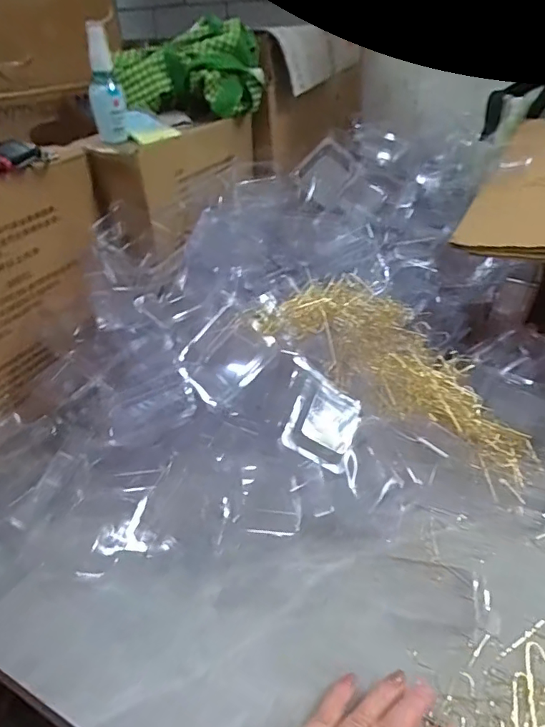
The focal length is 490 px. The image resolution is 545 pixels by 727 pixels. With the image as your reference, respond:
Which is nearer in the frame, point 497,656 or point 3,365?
point 497,656

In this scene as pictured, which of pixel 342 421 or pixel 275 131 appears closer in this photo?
pixel 342 421

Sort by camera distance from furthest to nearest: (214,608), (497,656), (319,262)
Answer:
(319,262)
(214,608)
(497,656)

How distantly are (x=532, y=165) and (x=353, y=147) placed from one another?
0.249 meters

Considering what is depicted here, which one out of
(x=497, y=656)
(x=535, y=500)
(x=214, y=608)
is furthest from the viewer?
(x=535, y=500)

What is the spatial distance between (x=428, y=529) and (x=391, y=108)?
854 millimetres

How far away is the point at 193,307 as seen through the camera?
558mm

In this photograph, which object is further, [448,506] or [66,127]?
[66,127]

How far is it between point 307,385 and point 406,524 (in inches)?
6.35

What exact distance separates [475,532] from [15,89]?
31.80 inches

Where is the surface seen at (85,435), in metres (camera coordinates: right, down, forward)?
(-0.189, 0.073, 0.499)

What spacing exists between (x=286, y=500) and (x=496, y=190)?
0.444 m

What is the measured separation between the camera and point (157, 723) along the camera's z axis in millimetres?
339

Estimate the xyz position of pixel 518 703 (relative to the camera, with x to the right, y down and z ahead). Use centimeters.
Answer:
(16.7, 23.0, 33.5)

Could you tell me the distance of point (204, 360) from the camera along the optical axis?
0.500 metres

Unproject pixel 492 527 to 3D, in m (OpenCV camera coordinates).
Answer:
(0.200, 0.150, 0.451)

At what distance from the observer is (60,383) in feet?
1.846

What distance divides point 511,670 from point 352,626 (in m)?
0.114

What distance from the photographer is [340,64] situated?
861 millimetres

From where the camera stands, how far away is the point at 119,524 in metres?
0.463

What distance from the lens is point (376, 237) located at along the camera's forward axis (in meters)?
0.680

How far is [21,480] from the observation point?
0.494 meters

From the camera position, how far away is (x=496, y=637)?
370mm
